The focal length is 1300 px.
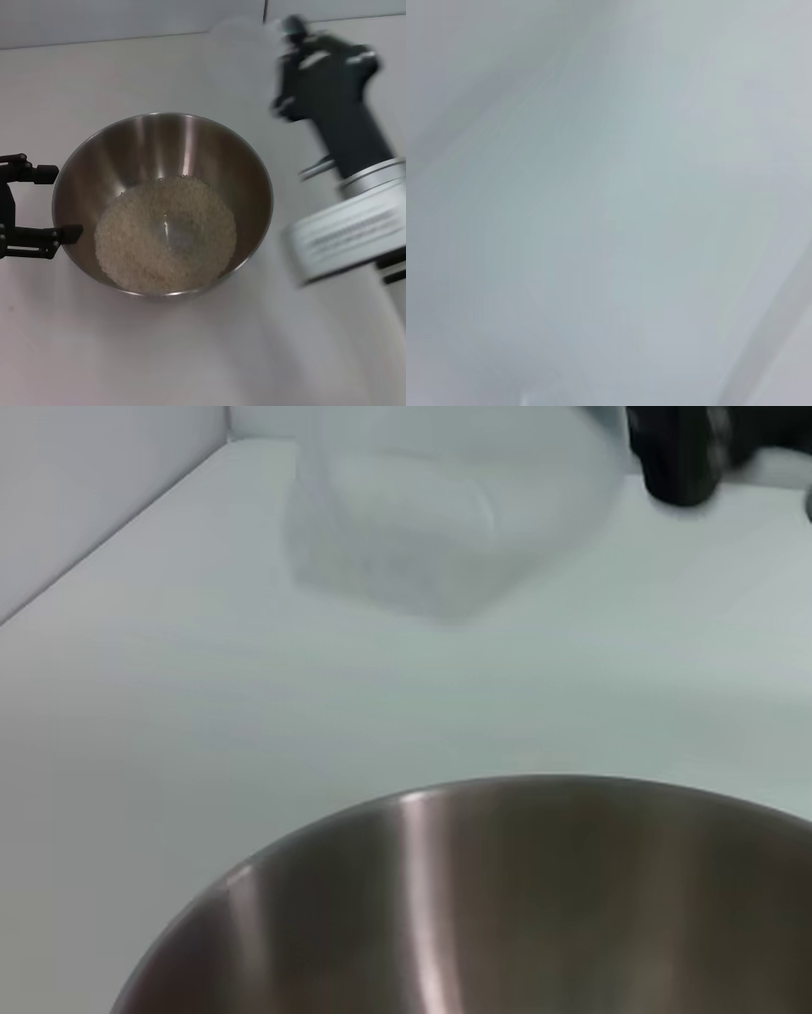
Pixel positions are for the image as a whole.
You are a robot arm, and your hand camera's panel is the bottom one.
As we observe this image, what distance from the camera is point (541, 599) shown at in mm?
665

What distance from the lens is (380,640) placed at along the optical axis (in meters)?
0.63

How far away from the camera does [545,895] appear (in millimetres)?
386

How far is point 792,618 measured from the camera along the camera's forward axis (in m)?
0.65

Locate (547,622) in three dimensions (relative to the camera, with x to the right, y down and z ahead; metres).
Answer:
(0.069, -0.043, 0.642)

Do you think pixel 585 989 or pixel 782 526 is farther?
pixel 782 526

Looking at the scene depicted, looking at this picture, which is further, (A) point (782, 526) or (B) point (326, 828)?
(A) point (782, 526)

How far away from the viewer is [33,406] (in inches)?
25.36

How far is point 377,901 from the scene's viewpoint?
0.37 m

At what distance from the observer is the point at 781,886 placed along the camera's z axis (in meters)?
0.37

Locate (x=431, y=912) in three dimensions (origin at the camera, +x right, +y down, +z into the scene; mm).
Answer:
(7, 59, 379)

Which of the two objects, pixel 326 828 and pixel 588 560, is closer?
pixel 326 828

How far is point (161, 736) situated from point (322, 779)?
7.7 cm

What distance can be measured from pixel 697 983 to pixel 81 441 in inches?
18.19

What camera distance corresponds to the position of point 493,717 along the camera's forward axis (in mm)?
568

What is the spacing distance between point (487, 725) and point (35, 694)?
204 mm

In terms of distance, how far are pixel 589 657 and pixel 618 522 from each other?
16.0 cm
